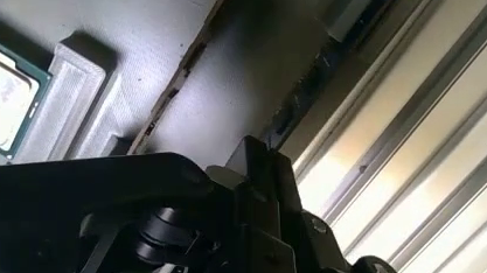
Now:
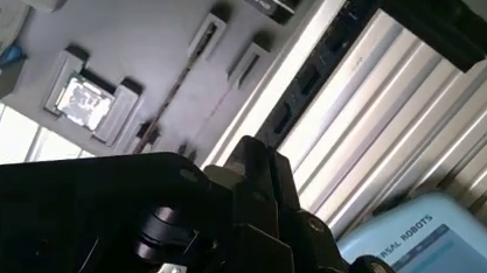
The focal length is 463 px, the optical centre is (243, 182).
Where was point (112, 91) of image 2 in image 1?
[45, 62]
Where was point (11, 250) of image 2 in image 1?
on the gripper
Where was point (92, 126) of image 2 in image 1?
[4, 143]
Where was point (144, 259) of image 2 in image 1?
on the gripper
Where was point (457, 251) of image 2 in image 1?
out of view
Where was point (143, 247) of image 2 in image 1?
on the gripper
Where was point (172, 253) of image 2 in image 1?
on the gripper
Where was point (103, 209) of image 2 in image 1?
on the gripper
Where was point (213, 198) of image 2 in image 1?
on the gripper
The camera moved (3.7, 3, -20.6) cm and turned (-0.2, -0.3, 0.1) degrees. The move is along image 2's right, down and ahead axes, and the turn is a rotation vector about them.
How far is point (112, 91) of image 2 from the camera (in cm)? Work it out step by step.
In image 1: (45, 62)
Lens distortion: small
Corrected for the turn = (45, 62) rotated by (0.2, 0.3, -0.1) degrees = (47, 61)
Shift in x = 47 - 112 = -65 px
Pixels from centre = 47 - 243 = -196 px
Depth = (focal length * move right - pixels from centre * move ahead) / shift = (463 * 3.7 - (-196) * (-20.6)) / (-65) = (1713.1 - 4037.6) / (-65) = -2324.5 / (-65) = 35.8 cm
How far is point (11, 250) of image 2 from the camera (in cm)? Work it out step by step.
In image 1: it moves with the camera, so can't triangulate
Depth by eye: about 7.1 cm
